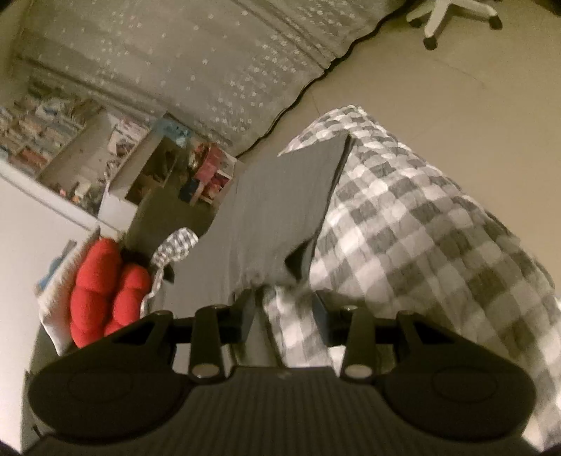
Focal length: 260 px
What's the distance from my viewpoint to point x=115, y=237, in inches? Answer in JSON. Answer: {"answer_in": 50.5}
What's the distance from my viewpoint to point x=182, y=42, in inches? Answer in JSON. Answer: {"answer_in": 49.1}
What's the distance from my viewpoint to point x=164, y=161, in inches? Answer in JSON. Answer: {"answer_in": 69.9}
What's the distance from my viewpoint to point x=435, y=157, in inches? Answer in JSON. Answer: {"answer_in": 23.4}
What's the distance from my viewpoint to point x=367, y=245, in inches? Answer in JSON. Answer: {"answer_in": 6.1}
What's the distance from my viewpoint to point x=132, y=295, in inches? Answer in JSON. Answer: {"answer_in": 24.3}
